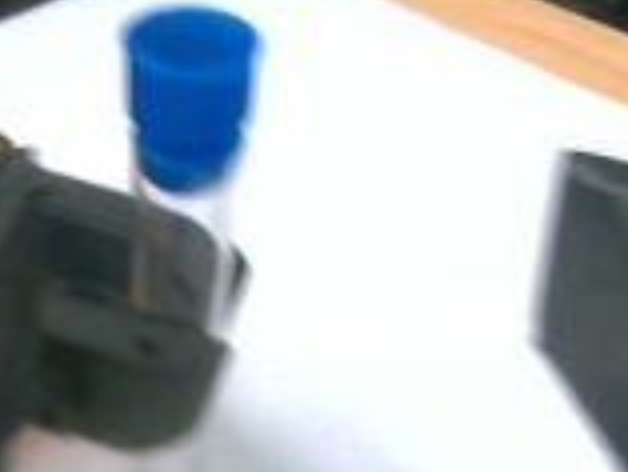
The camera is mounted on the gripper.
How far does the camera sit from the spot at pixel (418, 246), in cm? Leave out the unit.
38.4
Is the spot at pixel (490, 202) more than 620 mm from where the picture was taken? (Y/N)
N
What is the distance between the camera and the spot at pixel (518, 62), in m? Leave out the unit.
0.491
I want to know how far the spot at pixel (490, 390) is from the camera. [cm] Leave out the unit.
32.9
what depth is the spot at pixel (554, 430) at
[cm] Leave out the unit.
31.8
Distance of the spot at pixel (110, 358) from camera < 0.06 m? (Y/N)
N
